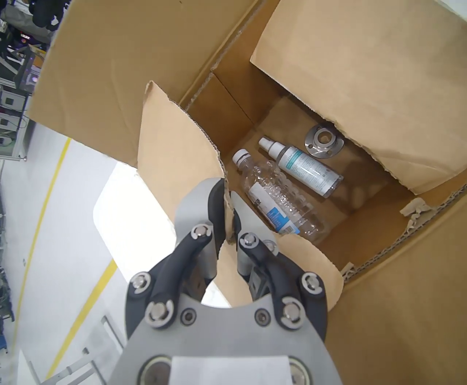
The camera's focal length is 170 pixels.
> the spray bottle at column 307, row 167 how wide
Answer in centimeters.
Around 3.8 centimeters, I'd say.
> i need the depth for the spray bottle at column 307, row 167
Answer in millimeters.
That's 254 millimeters.
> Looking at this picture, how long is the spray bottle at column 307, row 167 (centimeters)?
I'd say 14.0 centimeters.
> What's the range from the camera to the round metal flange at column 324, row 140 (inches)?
About 10.4 inches.
